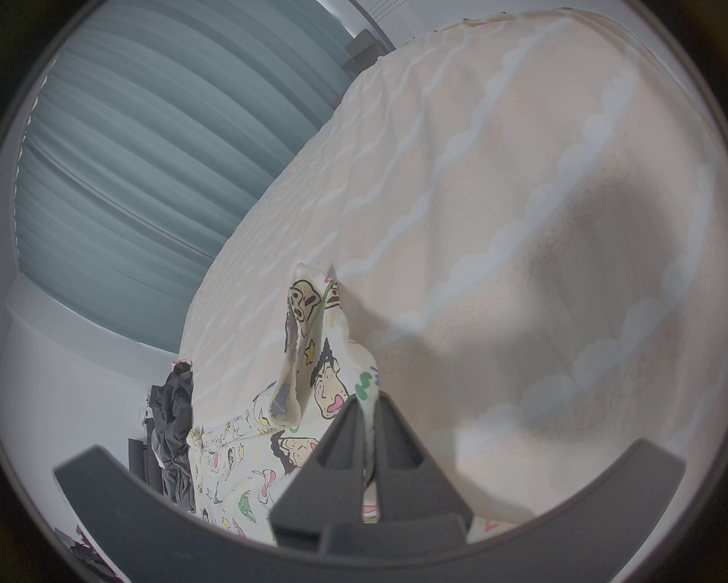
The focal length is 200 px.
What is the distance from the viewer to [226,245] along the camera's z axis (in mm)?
896

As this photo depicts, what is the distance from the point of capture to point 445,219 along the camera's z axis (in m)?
0.120

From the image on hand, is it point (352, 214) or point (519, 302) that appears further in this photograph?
point (352, 214)

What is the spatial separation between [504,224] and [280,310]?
247 mm

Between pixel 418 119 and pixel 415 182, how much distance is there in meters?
0.074

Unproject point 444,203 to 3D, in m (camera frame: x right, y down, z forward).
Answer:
(0.055, -0.061, 0.122)

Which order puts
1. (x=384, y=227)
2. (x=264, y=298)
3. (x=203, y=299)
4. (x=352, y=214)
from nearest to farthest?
(x=384, y=227)
(x=352, y=214)
(x=264, y=298)
(x=203, y=299)

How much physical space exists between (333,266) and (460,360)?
14.5 centimetres

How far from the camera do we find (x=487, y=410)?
0.258ft

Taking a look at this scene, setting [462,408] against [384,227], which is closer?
[462,408]

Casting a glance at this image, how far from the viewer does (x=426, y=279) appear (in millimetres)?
126

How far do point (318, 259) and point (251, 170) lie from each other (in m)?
1.227

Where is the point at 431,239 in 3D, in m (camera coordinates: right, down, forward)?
(0.047, -0.036, 0.129)

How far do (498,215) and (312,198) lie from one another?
323mm

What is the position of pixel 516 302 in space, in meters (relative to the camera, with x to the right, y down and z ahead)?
(0.076, 0.005, 0.082)

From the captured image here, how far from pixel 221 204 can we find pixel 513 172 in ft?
4.941

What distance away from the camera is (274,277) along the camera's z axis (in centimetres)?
30.2

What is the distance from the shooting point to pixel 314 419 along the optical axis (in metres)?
0.119

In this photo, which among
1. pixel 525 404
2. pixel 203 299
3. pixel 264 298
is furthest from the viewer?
pixel 203 299

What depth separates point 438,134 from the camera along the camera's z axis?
128mm

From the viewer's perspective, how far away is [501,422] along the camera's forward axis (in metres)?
0.072

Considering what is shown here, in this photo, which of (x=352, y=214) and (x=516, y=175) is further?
(x=352, y=214)

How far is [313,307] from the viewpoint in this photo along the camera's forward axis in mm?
152
